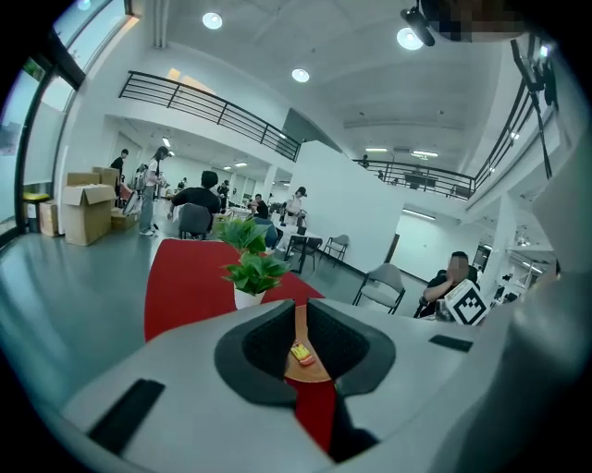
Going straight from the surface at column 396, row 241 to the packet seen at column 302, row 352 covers 4.70 m.
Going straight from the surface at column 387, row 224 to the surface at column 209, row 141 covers 5.05 m.
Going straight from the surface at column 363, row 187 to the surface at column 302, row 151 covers 2.48 m.
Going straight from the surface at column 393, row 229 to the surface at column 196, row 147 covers 5.98 m.
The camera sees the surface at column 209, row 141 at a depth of 3.04 m.
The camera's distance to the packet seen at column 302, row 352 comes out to 0.32 m.
